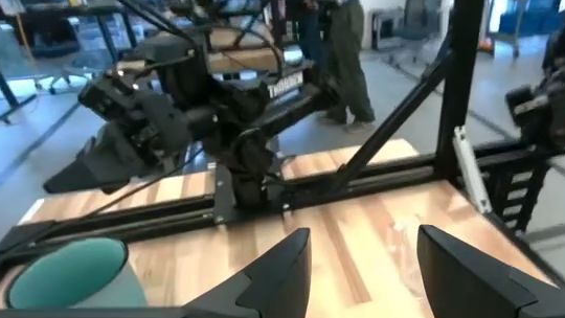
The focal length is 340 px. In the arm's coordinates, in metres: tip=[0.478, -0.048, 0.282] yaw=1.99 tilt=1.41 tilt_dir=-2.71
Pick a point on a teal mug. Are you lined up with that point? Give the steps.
Teal mug: at (81, 277)
Spot straight below the gripper: below the picture
Offset right in the picture ≈ -0.303 m
Offset up in the picture ≈ 0.189 m
Picture right, in the arm's axes = (cos(yaw), sin(yaw)) = (cos(1.99), sin(1.99)) = (-0.407, 0.913)
Picture up, in the arm's axes = (-sin(yaw), cos(yaw)) = (-0.913, -0.407)
Move = offset right × picture right + offset up × picture up = -0.303 × (-0.407, 0.913) + 0.189 × (-0.913, -0.407) = (-0.049, -0.354) m
Target = tip + move = (0.478, -0.048) + (-0.049, -0.354) = (0.429, -0.402) m
Length of the move = √((-0.049)² + (-0.354)²) = 0.357 m
Lined up (within 0.02 m)? 0.357 ≥ 0.02, so no
